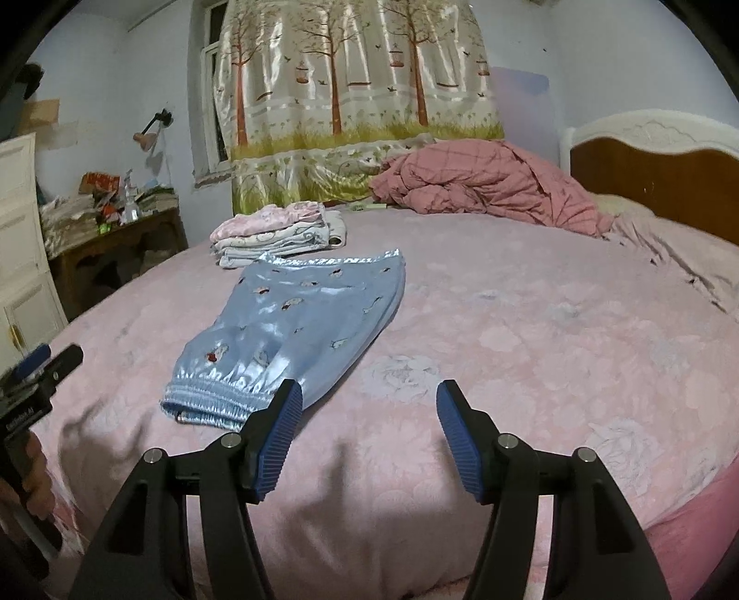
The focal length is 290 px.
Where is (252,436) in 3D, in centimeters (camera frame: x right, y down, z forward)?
(-3.6, 3.8, 7.6)

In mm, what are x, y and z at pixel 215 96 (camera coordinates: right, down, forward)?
(-888, -1246, 1100)

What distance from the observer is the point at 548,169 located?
0.811m

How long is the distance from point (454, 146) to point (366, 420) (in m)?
1.178

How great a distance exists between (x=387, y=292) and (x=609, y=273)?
43.2 cm

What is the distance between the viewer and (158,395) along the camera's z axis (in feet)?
0.786

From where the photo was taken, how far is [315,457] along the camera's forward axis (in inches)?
7.00

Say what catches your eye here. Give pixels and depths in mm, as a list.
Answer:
- pants (300,319): 347 mm
- rumpled pink quilt (485,185): 937 mm

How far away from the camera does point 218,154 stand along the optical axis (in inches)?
56.78

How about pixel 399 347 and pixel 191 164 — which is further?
pixel 191 164

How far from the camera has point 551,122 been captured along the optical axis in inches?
43.52

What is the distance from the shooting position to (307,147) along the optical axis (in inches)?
49.20

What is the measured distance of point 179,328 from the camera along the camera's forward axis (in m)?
0.380

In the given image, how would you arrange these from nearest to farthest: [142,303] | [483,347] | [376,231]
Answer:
[483,347] < [142,303] < [376,231]

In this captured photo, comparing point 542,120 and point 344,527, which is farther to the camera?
point 542,120

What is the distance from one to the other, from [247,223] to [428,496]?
67.2 centimetres

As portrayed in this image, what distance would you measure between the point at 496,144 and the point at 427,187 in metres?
0.398

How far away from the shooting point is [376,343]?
0.294m
